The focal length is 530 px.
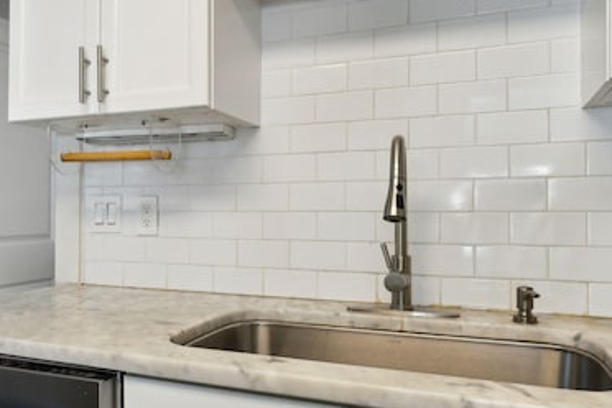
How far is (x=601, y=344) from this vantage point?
1111mm

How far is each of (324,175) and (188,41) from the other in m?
0.53

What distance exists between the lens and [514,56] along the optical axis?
4.68ft

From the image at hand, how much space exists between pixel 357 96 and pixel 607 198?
673 millimetres

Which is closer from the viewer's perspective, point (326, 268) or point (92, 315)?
point (92, 315)

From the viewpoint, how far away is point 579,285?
1374 millimetres

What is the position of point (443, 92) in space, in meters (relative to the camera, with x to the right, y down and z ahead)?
(0.36, -0.30, 1.47)

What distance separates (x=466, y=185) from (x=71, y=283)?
1.36 meters

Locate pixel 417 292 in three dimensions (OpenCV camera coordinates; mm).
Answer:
(296, 242, 1471)

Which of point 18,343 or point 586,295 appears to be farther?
point 586,295

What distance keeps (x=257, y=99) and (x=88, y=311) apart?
79cm

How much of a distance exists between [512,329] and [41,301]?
48.7 inches

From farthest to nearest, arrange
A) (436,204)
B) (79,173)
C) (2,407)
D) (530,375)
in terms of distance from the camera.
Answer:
(79,173) > (436,204) > (530,375) > (2,407)

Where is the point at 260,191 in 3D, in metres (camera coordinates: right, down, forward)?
(-0.14, -0.04, 1.62)

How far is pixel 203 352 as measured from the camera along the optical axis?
942 millimetres

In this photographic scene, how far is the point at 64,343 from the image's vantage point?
99 centimetres

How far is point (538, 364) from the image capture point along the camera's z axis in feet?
3.98

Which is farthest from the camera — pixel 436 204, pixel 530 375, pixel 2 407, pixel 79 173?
pixel 79 173

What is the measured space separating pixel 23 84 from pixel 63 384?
96 cm

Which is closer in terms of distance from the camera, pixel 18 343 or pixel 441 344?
pixel 18 343

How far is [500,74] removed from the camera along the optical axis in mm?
1434

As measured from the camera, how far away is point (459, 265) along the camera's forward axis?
4.76 feet

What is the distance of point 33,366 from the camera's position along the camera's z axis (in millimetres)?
1007
